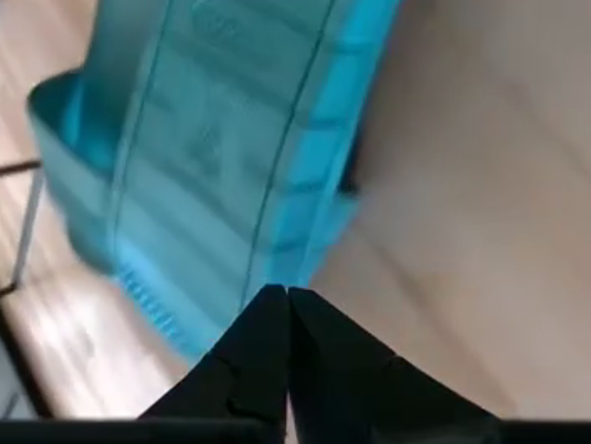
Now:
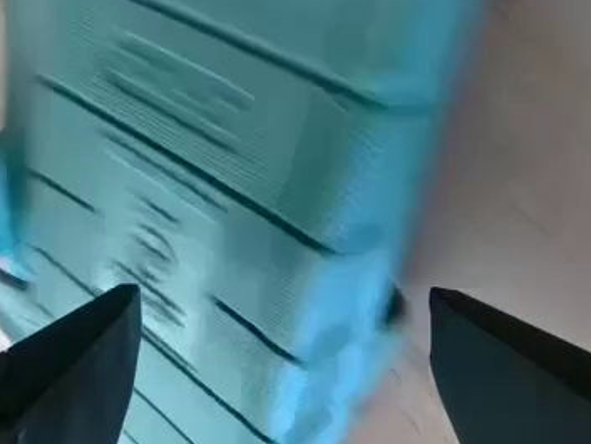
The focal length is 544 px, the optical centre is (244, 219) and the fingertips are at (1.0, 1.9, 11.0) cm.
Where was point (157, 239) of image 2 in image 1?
[212, 126]
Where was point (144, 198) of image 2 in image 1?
[208, 102]
